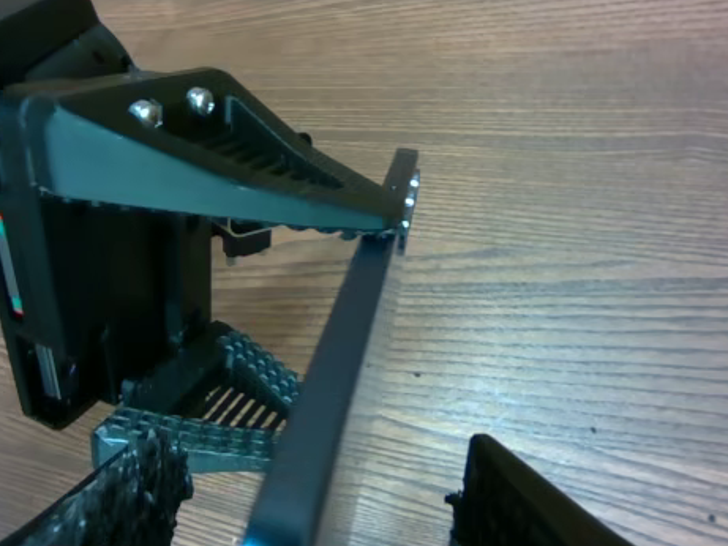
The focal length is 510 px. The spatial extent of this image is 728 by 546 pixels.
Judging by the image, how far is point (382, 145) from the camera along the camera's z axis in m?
0.403

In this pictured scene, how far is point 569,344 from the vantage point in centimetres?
32.3

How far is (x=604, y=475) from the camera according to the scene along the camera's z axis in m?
0.292

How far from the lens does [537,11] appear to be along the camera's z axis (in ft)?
1.423

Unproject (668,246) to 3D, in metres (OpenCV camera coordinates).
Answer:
(0.193, -0.017, 0.338)

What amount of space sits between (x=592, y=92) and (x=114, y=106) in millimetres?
378

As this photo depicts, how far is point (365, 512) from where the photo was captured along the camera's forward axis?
302 millimetres

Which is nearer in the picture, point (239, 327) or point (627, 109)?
point (239, 327)

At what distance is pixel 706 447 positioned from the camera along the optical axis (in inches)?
11.45

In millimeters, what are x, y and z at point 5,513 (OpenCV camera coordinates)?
(-244, 164, 330)

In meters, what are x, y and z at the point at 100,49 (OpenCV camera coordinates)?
(-0.110, -0.093, 0.204)

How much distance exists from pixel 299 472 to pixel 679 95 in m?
0.422

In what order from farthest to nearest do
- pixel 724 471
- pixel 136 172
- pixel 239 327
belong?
pixel 239 327 > pixel 724 471 > pixel 136 172

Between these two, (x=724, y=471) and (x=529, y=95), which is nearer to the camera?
(x=724, y=471)

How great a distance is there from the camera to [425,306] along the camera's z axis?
345 mm

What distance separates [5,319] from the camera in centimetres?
13.3

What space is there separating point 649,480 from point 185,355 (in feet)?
0.845

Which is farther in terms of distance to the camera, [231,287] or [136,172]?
[231,287]

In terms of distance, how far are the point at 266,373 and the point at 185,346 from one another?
32mm

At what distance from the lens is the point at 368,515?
301mm

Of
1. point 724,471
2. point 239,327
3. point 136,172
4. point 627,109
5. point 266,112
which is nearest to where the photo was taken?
point 136,172

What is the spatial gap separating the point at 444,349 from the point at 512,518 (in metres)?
0.261

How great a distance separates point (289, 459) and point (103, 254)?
9.9 centimetres
